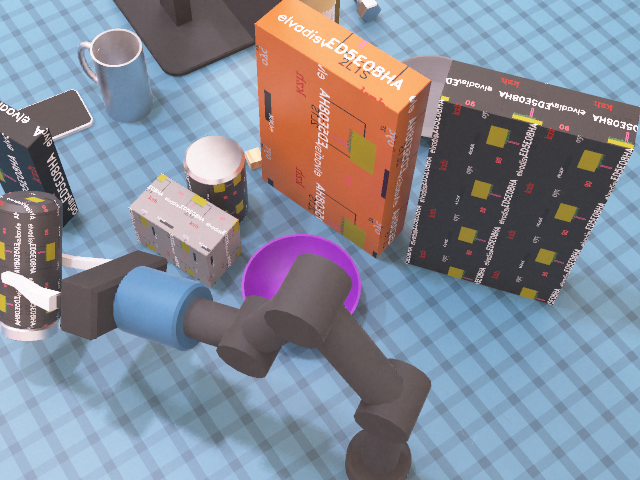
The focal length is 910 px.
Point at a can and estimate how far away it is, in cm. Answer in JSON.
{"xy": [218, 173], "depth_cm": 107.8}
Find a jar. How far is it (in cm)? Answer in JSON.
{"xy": [30, 260], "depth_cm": 95.4}
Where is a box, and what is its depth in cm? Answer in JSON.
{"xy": [337, 123], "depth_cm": 99.3}
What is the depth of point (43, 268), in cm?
96.4
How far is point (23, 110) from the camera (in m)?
1.250
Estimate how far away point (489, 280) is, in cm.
111.9
